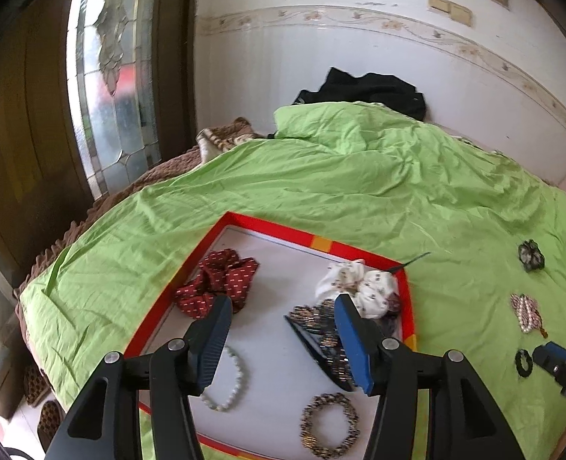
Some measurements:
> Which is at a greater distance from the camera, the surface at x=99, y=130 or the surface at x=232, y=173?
That's the surface at x=99, y=130.
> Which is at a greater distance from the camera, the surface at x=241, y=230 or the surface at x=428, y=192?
That's the surface at x=428, y=192.
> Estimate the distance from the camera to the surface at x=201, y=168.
It's about 46.5 cm away.
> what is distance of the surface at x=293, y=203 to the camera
Close to 41.7 cm.
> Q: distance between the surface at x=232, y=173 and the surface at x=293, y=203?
Straight line: 16.4 cm.
